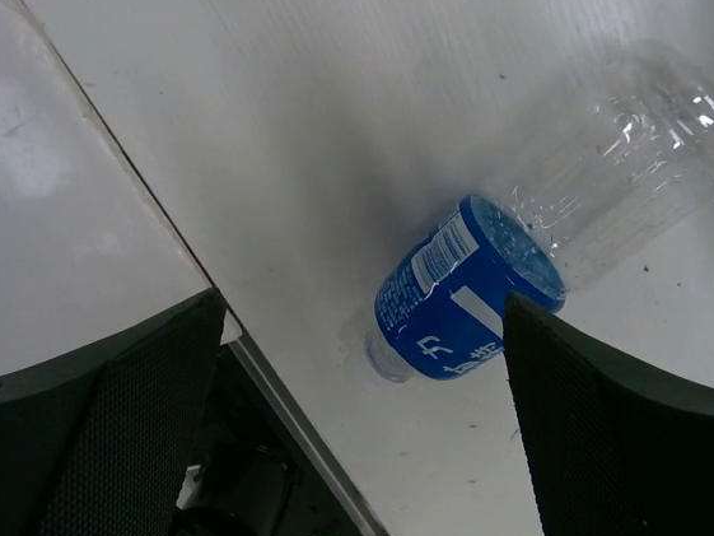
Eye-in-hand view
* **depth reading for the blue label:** 21.3 cm.
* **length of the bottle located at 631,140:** 18.0 cm.
